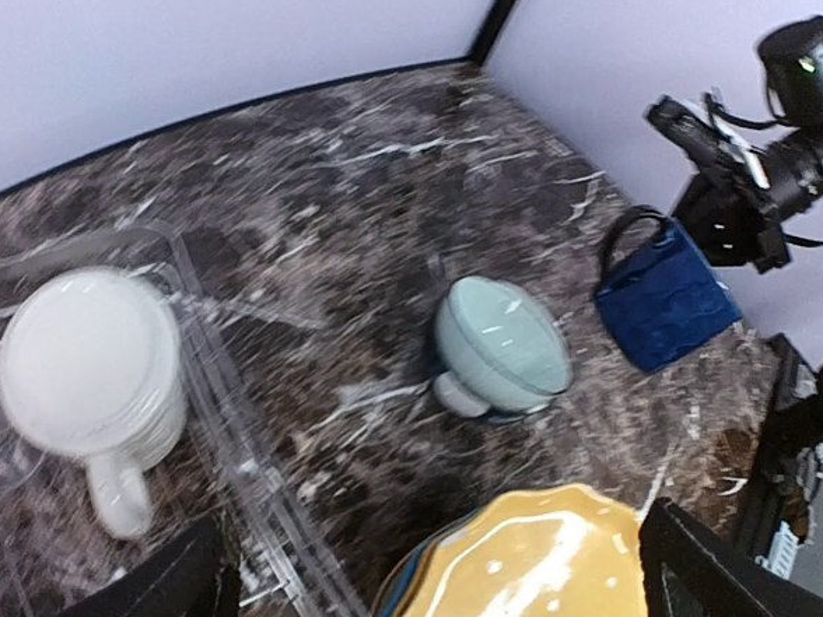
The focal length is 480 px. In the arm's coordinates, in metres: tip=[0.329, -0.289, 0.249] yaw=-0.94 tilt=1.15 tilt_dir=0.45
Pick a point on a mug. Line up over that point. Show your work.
Mug: pixel (88, 354)
Where the gripper would land: (307, 584)
Gap right in the image ≈ -0.136 m
Gap up in the image ≈ 0.078 m
Image right, in the arm's axes = (cos(yaw), sin(yaw)) = (cos(-0.94), sin(-0.94)) = (0.590, -0.808)
Image up, in the arm's axes = (-sin(yaw), cos(yaw)) = (0.808, 0.590)
Move = gap right * image right + gap up * image up = -0.136 * (0.590, -0.808) + 0.078 * (0.808, 0.590) = (-0.017, 0.156) m
Goal = tip + move = (0.329, -0.289) + (-0.017, 0.156) = (0.312, -0.133) m
Distance to move = sqrt((-0.017)^2 + 0.156^2) = 0.157 m
Lined up to begin with (within 0.02 m)? 0.157 >= 0.02, so no
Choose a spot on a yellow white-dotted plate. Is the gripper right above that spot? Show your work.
Yellow white-dotted plate: pixel (552, 553)
Where the gripper would land: (307, 584)
Gap right in the image ≈ 0.137 m
Gap up in the image ≈ 0.020 m
Image right, in the arm's axes = (cos(yaw), sin(yaw)) = (cos(-0.94), sin(-0.94)) = (0.590, -0.808)
Image up, in the arm's axes = (-sin(yaw), cos(yaw)) = (0.808, 0.590)
Move = gap right * image right + gap up * image up = 0.137 * (0.590, -0.808) + 0.020 * (0.808, 0.590) = (0.097, -0.099) m
Goal = tip + move = (0.329, -0.289) + (0.097, -0.099) = (0.426, -0.388) m
Distance to move = sqrt(0.097^2 + (-0.099)^2) = 0.139 m
Lined up (within 0.02 m)? 0.139 >= 0.02, so no
